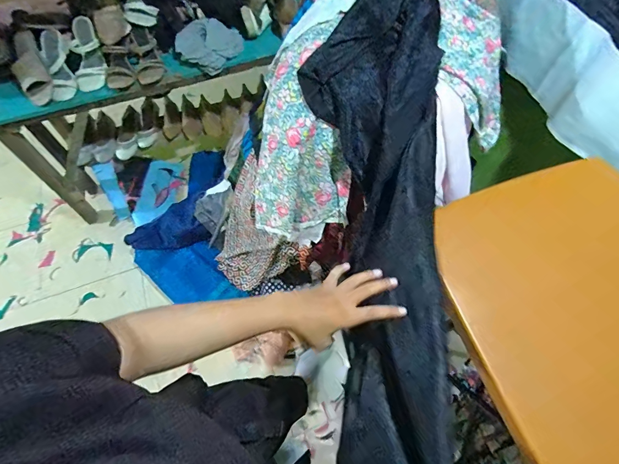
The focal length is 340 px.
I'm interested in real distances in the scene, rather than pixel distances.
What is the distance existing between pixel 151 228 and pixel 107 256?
0.238 meters

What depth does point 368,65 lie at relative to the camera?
2.427 ft

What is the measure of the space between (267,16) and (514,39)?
756mm

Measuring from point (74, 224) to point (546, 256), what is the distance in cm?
172.1

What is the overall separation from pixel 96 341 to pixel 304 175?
632 millimetres

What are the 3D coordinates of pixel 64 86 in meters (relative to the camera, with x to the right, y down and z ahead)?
(-0.745, -0.441, 1.014)

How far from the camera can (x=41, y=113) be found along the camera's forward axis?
3.210 ft

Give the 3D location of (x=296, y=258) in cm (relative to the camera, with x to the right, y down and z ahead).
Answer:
(-4.2, 8.3, 106.9)

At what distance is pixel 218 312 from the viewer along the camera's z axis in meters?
0.410

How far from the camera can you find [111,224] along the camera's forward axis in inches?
59.22

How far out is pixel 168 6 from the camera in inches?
41.44

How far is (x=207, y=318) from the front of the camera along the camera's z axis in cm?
40.6

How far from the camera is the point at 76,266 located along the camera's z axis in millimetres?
1412

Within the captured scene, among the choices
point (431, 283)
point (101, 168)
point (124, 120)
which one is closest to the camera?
point (431, 283)

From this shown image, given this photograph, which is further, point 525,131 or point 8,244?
point 8,244

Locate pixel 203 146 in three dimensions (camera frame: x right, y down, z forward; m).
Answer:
(-0.524, -0.426, 1.666)

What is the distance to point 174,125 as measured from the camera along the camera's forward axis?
4.764 ft

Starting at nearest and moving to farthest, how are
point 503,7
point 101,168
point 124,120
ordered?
point 503,7 < point 124,120 < point 101,168

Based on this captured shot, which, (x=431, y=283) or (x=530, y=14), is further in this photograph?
(x=530, y=14)

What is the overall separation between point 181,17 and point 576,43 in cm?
111.8

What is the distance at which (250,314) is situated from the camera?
16.51 inches

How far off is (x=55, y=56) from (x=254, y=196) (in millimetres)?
748

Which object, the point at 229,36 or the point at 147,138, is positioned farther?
the point at 147,138
